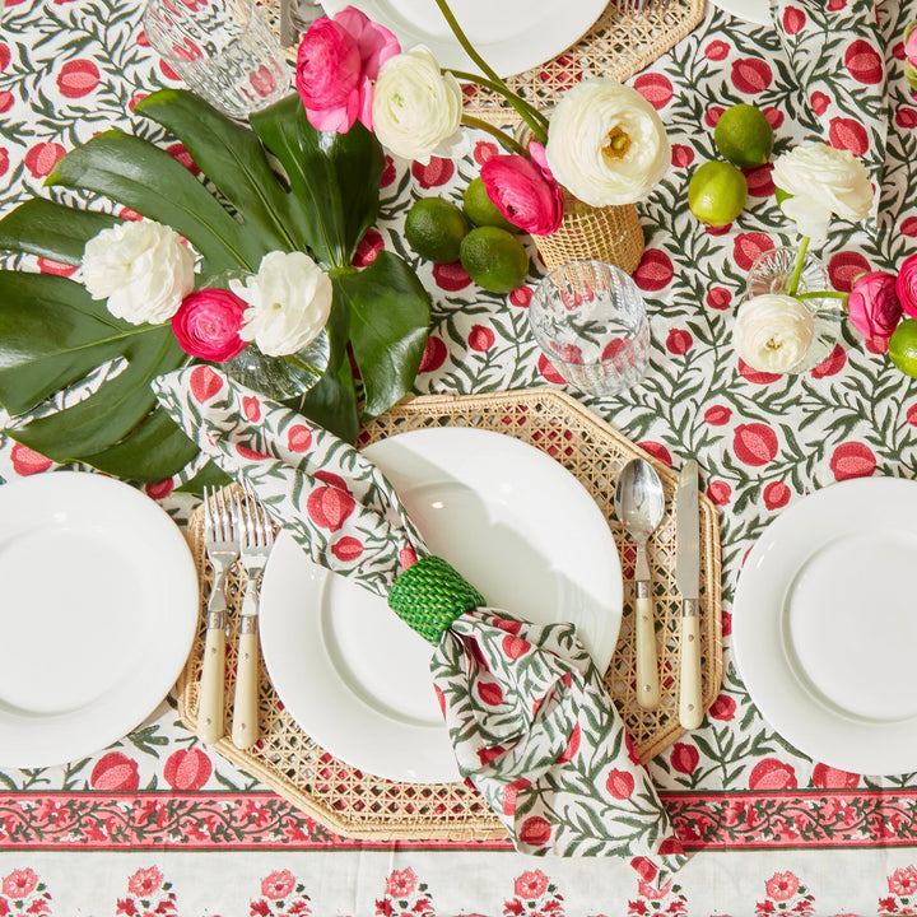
(1) will need to grip the white salad plate near x=484, y=545, how wide is it
In m, please. Just the number.
Solution: 0.29
(2) To pick up the cane webbing placemat near x=457, y=801, how wide is it across? In m, please. Just the number.
Solution: 0.40
(3) I need the length of the spoon. In m, please. Just the number.
Solution: 0.20
(4) real length of the dinner fork near x=247, y=645? In m, please. Just the number.
Solution: 0.21
